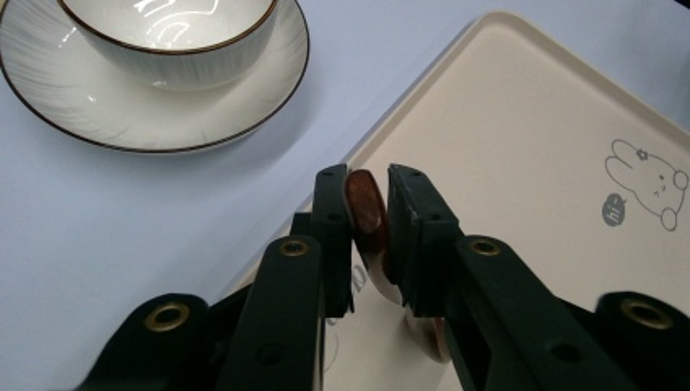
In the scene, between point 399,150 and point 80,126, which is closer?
point 80,126

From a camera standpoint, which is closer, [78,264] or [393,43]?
[78,264]

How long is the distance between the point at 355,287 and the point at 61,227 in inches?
6.71

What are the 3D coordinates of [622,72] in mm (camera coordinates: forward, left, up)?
(347, -275, 122)

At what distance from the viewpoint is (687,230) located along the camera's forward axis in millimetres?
285

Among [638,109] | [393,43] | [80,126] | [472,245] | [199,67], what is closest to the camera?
[472,245]

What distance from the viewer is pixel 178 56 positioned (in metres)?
0.168

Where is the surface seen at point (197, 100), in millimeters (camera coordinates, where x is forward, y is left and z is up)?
(234, 98, 63)

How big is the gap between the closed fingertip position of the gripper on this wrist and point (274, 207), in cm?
12.6

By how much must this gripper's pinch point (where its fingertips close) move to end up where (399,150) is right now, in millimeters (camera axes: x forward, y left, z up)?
(144, -29, 34)

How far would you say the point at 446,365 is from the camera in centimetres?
20.8

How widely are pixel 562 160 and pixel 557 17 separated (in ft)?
0.577

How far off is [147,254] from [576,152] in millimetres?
327

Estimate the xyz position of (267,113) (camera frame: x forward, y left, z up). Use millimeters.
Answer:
(217, 48, 51)

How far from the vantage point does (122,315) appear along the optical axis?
186 mm

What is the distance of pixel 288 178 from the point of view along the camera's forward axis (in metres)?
0.233

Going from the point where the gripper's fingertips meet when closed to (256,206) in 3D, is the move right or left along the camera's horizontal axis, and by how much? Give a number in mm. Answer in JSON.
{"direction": "left", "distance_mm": 66}

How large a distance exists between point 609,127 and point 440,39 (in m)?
0.170

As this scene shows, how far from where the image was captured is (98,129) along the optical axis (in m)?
0.207

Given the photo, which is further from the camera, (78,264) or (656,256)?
(656,256)

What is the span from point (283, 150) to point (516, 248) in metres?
0.175

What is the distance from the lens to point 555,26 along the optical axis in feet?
1.156

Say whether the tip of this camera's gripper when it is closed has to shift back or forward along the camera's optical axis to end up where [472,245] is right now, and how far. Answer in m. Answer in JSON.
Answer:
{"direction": "back", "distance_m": 0.034}

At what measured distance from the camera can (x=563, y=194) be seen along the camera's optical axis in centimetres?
27.2

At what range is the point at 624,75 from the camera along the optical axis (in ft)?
1.134

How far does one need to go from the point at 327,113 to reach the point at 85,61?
0.160m

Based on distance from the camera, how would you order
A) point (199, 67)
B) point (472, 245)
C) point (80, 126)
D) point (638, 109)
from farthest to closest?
point (638, 109)
point (80, 126)
point (199, 67)
point (472, 245)
